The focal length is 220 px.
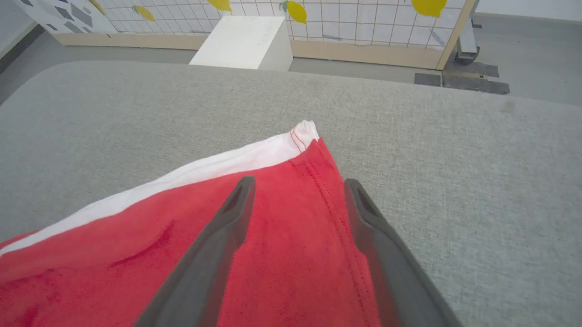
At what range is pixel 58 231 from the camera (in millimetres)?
158

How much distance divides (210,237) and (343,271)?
0.084m

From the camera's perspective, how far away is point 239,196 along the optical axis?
0.093 meters

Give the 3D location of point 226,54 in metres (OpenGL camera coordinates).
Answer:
(-0.181, 0.307, -0.628)

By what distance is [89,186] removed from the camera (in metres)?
0.202

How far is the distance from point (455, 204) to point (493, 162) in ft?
0.151

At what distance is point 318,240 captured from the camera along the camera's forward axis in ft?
0.446

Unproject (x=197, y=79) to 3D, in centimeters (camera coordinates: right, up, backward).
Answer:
(-11.0, 9.7, -26.1)

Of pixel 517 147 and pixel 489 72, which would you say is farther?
pixel 489 72

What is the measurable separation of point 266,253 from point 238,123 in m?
0.123

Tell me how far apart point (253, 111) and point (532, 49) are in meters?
0.907

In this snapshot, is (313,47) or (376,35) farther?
(313,47)

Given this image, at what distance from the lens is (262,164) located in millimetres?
174

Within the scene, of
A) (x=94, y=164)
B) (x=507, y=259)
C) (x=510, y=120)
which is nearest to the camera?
(x=507, y=259)

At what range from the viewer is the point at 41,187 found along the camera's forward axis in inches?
8.41

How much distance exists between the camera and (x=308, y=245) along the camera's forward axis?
5.33 inches

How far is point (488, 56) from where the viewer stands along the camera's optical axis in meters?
0.658

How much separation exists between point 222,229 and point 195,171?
4.38 inches

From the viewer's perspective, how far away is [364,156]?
0.568 ft

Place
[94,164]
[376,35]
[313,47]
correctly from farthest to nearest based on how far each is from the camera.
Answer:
[313,47] > [376,35] > [94,164]

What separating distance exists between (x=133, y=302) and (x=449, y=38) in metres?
0.778

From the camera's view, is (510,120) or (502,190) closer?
(502,190)

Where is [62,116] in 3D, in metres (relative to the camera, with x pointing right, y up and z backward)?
(-0.285, 0.058, -0.268)
